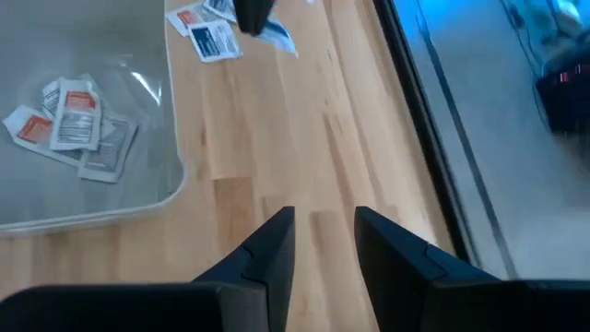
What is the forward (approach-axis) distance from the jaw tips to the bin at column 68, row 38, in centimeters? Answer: In the pointing direction, the distance still to close between the jaws and the bin at column 68, row 38 is 19.3 cm.
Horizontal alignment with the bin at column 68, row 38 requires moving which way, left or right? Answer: With the gripper as reference, the bin at column 68, row 38 sits to the left.
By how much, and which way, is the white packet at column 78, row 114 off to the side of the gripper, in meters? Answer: Compared with the fingertips, the white packet at column 78, row 114 sits off to the side by 0.196 m to the left.
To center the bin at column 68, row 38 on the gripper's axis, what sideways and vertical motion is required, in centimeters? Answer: To line the gripper up with the bin at column 68, row 38 in its own frame, it should move 22.1 cm to the left and 7.0 cm up.
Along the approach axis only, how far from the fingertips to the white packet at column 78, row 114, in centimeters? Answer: The forward distance from the fingertips along the approach axis to the white packet at column 78, row 114 is 14.9 cm.
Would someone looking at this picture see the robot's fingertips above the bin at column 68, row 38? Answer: No.
